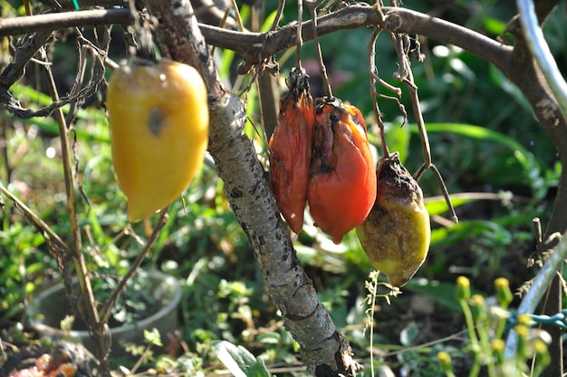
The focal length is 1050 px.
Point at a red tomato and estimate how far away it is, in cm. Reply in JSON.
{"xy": [293, 149], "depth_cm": 61.0}
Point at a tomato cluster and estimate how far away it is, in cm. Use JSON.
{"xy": [321, 161], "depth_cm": 61.1}
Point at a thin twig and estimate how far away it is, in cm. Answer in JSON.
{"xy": [75, 235], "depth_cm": 76.7}
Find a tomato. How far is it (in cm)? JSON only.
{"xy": [156, 131], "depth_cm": 51.5}
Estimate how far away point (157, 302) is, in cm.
97.1
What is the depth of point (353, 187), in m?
0.60
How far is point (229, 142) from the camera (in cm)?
59.4
